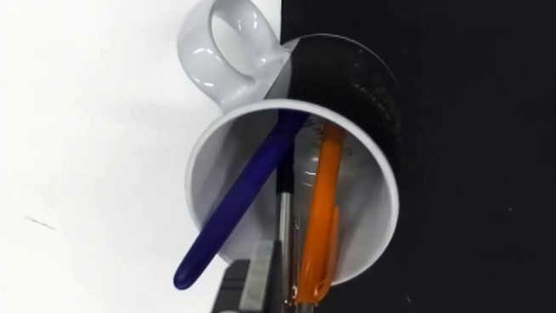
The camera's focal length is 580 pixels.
Query: If you measured straight from the surface at (229, 89) to the surface at (478, 117) with a ruler, what would you get? Answer in centimeters. Number only.
Result: 14.3
Query: If you measured straight from the surface at (258, 12) to the surface at (503, 34) with a ruler, what would you get? Answer in centimeters. Number only.
Result: 12.1
Query: If you measured straight from the surface at (135, 124) to the surface at (328, 245) with a ruler, what would you get? Answer in centimeters. Number only.
Result: 15.8
Query: Estimate the distance from the camera to the surface at (132, 291). Answer in centimeters. Number only.
Result: 41.5
Query: Can you tell how far the surface at (135, 124) is from the camera? Answer in centimeters. Number only.
Result: 35.3
Query: In this picture, how far from the camera is the surface at (229, 89)? Answer in centimeters. Number only.
Result: 23.6
Query: Please report the distance between the lens and the surface at (258, 12). Answer in centimeters. Number only.
Result: 28.5
Query: Let me know the depth of the surface at (328, 245). Answer in centimeters. Number only.
Result: 25.0
